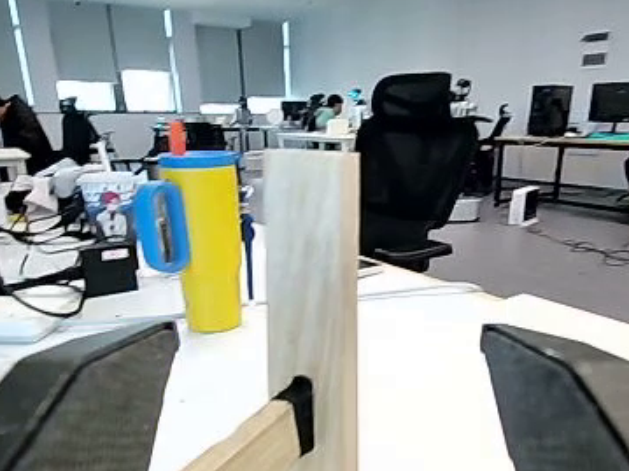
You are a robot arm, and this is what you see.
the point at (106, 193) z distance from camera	36.1 inches
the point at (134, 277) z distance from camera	31.3 inches
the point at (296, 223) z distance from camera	8.0 inches
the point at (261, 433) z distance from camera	7.2 inches
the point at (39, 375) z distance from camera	2.6 inches
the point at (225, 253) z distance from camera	24.5 inches
